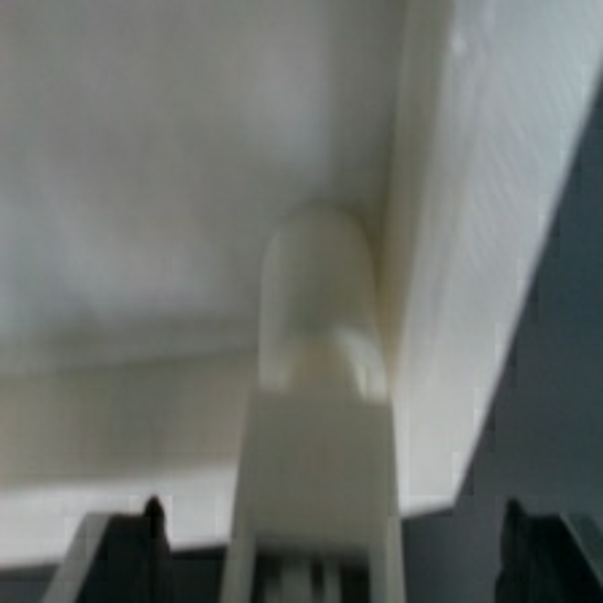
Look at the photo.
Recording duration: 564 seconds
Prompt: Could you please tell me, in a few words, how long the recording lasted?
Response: 564 seconds

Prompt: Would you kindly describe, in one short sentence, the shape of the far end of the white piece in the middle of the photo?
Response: It is cylindrical with a rounded look.

Prompt: Find the depth of the tray at column 162, row 162. Answer in centimetres.
Response: 10.5 cm

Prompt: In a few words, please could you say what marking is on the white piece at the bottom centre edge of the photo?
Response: A black and white pattern

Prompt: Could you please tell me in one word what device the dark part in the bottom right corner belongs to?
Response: Gripper

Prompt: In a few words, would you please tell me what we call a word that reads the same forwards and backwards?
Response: A palindrome

